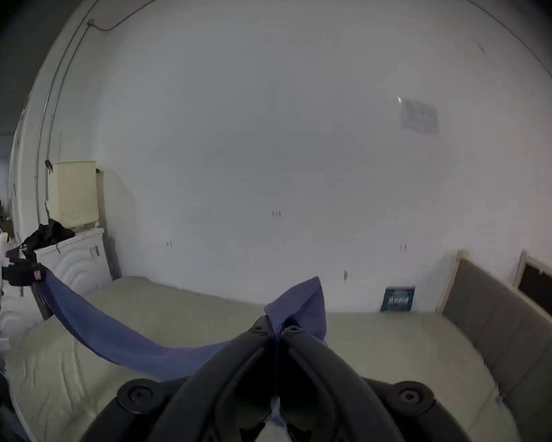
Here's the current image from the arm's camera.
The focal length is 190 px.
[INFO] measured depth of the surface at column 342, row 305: 90.0 centimetres
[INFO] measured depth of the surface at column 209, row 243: 95.6 centimetres
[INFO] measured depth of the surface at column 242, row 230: 91.5 centimetres
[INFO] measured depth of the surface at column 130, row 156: 95.1 centimetres
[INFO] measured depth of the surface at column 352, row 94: 72.7 centimetres
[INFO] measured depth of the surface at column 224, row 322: 75.6 centimetres
